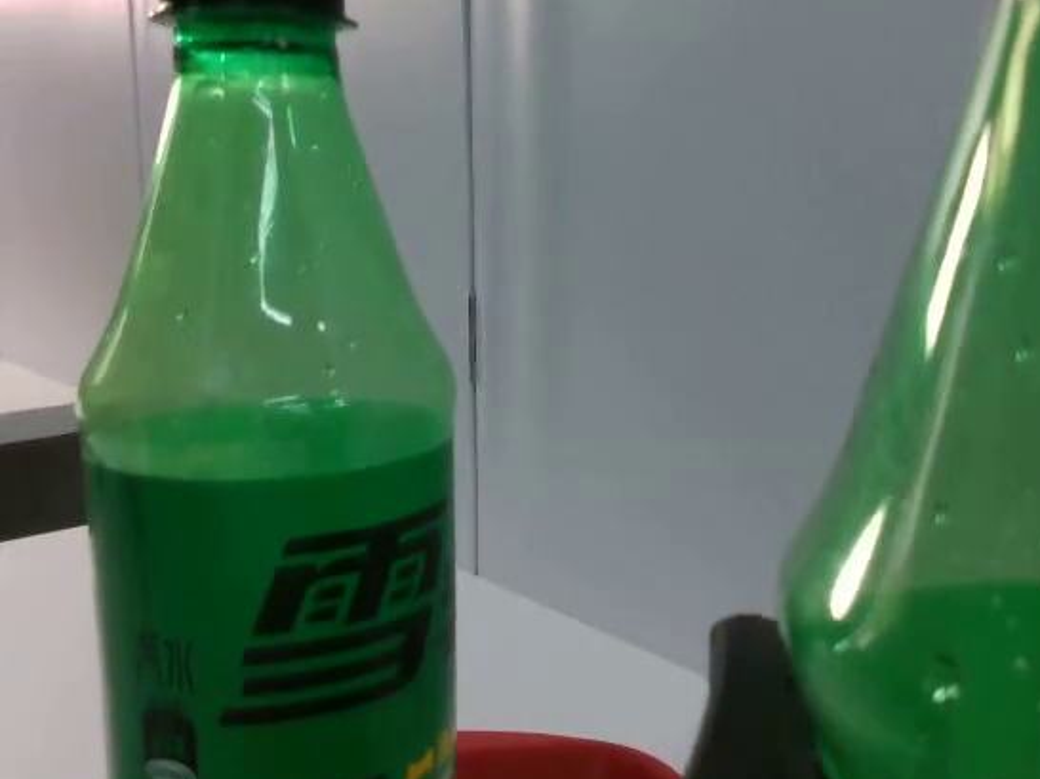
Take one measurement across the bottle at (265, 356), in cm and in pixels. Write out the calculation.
Real size ≈ 5.6 cm
Endpoints: (94, 356), (442, 356)
Apparent size = 442 - 94 = 348 px
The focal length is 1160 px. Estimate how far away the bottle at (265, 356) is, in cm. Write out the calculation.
Depth = focal length × real size / apparent size = 1160 × 5.6 / 348 = 18.7 cm
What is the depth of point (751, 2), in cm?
41.4
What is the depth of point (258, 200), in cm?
18.4
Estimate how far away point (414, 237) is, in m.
0.584
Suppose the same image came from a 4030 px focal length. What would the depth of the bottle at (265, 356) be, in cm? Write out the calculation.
Depth = focal length × real size / apparent size = 4030 × 5.6 / 348 = 64.9 cm
